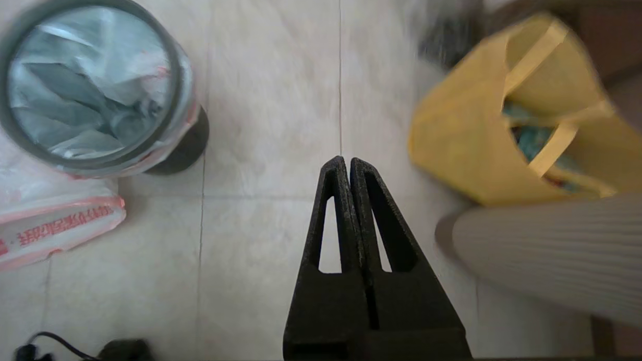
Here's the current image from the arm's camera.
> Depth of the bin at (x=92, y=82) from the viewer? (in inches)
Around 20.6 inches
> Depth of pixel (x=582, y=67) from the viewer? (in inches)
Around 17.9 inches
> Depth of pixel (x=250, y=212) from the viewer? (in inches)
Around 29.2 inches
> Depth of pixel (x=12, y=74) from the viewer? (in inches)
Around 18.9 inches
